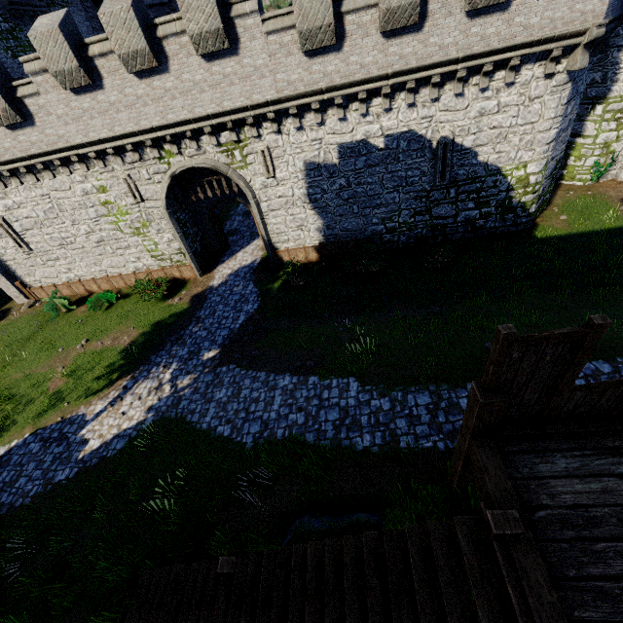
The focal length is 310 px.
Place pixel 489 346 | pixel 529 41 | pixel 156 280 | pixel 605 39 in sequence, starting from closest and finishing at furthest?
1. pixel 489 346
2. pixel 529 41
3. pixel 605 39
4. pixel 156 280

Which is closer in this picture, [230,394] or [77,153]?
[230,394]

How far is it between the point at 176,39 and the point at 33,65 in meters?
6.19

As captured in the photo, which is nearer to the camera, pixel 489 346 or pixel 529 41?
pixel 489 346

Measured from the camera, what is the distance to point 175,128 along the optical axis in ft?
46.5

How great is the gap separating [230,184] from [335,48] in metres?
9.17

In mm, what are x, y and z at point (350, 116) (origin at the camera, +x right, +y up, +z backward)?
(1771, 8767, -13992)

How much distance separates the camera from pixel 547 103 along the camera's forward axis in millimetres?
13438

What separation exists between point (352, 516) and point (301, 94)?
1507 cm

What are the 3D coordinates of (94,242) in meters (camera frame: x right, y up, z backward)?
(-13.09, 4.15, -18.83)

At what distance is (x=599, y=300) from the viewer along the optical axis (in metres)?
11.6

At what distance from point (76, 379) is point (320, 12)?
1867cm

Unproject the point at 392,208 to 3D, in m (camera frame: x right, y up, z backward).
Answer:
(4.38, 5.53, -16.78)

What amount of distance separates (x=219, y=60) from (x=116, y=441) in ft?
51.0

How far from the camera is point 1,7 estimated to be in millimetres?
22172

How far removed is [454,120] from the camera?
1396cm

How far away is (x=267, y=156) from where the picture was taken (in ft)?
49.5

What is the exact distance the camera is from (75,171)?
1603 centimetres

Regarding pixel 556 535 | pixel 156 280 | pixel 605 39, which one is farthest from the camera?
pixel 156 280

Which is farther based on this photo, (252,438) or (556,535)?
(252,438)

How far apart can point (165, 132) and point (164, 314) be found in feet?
30.2

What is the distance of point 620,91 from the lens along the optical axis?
16.3 m

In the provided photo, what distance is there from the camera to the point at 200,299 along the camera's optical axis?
18.1m
